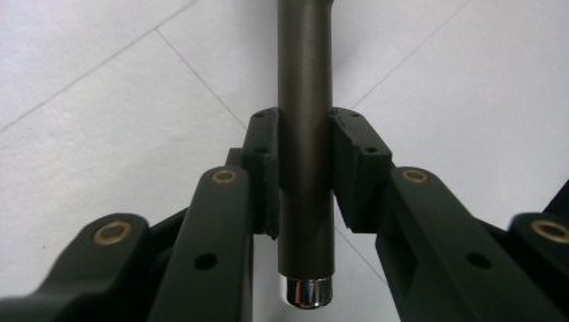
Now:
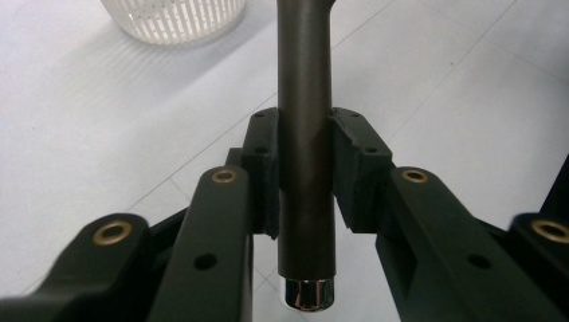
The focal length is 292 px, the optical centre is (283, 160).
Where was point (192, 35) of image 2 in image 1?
out of view
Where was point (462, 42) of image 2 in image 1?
out of view
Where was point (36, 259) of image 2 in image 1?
out of view
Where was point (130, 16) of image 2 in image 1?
out of view
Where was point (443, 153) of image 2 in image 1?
[516, 39]
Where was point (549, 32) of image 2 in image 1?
out of view
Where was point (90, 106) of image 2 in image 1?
out of view
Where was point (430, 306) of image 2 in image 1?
on the gripper
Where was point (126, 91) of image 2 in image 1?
out of view
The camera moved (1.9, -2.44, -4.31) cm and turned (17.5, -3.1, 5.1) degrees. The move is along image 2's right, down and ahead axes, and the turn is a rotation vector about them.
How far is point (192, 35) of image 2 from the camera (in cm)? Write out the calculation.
In image 1: out of view, so can't triangulate
Depth by eye ≈ 24.0 cm
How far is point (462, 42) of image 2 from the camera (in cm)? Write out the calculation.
In image 1: out of view, so can't triangulate
Depth by eye ≈ 27.4 cm
